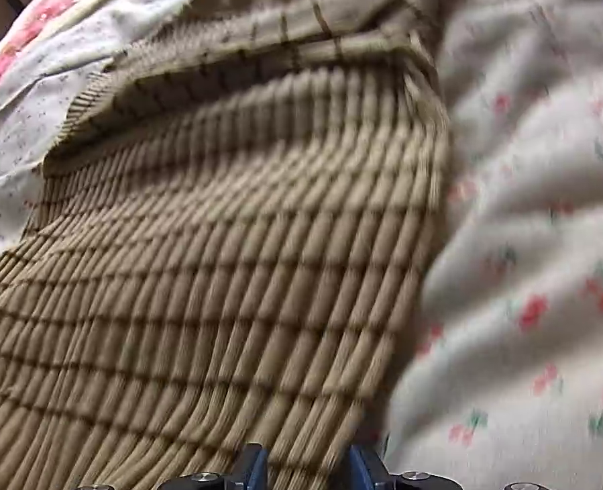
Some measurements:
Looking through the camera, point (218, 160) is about 0.312 m away.
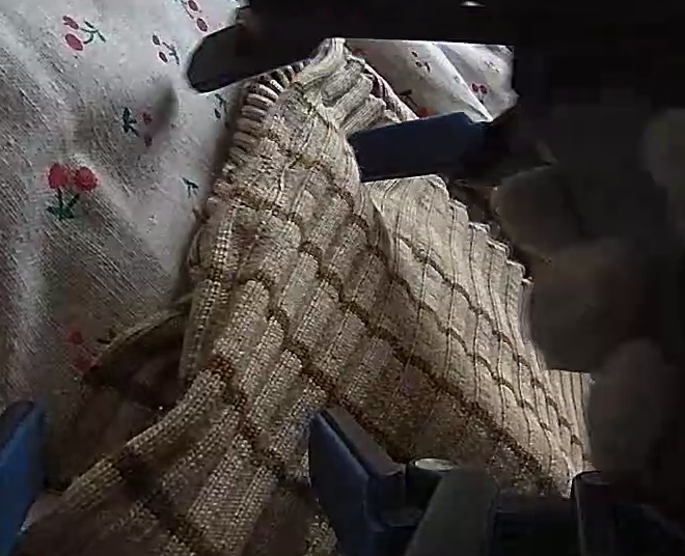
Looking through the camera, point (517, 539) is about 0.098 m away.
